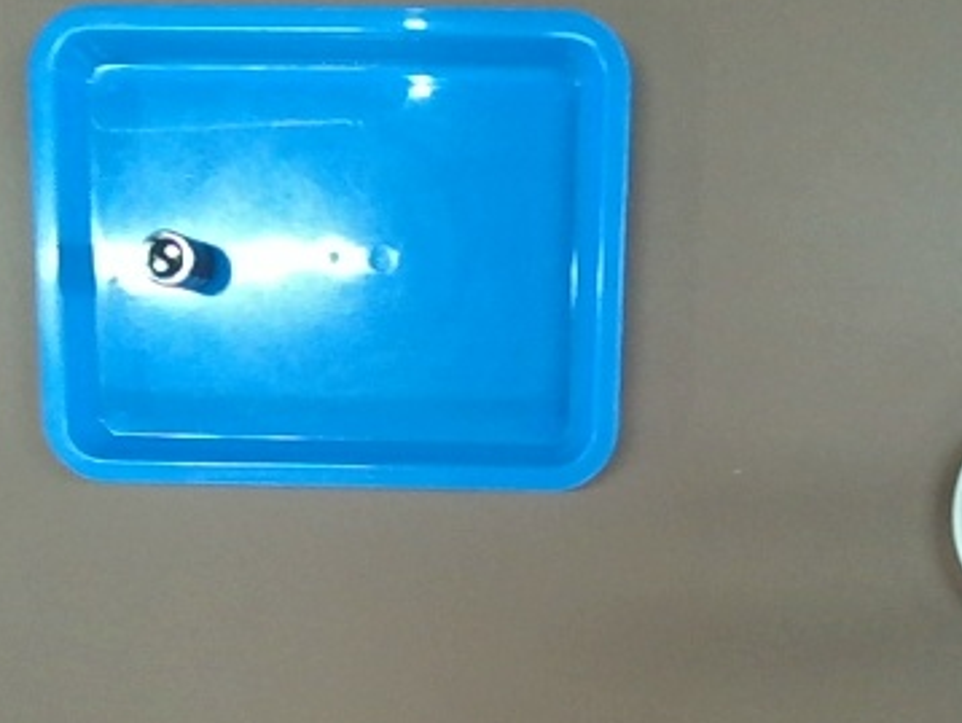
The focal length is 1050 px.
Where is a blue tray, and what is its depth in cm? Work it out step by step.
Position in the image: (342, 388)
Edge pixels: (36, 249), (624, 249)
Size in pixels = 624 - 36 = 588 px
Real size ~ 33.2 cm
Distance from the camera = focal length * real size / size in pixels = 1050 * 33.2 / 588 = 59.3 cm
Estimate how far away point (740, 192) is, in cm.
60.5
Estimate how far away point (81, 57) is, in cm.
58.0
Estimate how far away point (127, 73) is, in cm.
59.5
